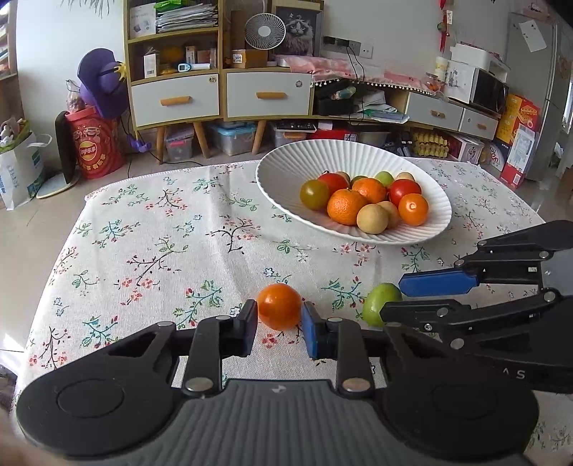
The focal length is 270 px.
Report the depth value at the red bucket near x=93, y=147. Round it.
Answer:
The red bucket near x=93, y=147 sits about 91 centimetres away.
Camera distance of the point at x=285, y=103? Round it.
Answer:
102 centimetres.
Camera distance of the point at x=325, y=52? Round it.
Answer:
Depth: 110 centimetres.
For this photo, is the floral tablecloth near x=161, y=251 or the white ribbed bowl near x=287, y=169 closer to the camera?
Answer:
The floral tablecloth.
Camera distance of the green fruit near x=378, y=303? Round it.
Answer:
Approximately 17 centimetres.
